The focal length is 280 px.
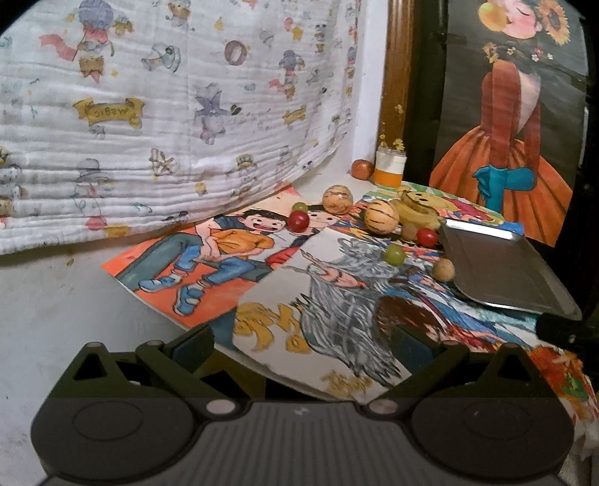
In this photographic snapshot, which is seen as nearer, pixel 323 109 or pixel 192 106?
pixel 192 106

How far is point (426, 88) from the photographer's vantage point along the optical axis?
30.96 inches

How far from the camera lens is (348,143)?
0.754 meters

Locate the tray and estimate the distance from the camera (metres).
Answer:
(505, 269), 0.342 metres

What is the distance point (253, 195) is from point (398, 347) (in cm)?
34.0

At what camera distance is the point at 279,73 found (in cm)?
34.4

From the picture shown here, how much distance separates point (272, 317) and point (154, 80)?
0.249 meters

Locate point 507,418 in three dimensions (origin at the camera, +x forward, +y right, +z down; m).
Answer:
(0.041, 0.046, 0.036)

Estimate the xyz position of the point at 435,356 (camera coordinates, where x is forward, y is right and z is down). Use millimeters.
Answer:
(91, 50, 36)

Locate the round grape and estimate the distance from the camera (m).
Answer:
[393, 255], 0.318 m

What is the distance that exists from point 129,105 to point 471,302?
40.3 cm

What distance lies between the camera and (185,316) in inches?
8.07

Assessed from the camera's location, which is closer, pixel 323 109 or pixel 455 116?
pixel 323 109

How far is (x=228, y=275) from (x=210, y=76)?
225 millimetres

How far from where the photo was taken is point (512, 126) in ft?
2.251

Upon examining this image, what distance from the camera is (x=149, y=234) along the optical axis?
286mm

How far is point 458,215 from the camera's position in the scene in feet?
1.696

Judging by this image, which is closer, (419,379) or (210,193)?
(419,379)

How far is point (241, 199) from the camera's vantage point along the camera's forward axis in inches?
15.36
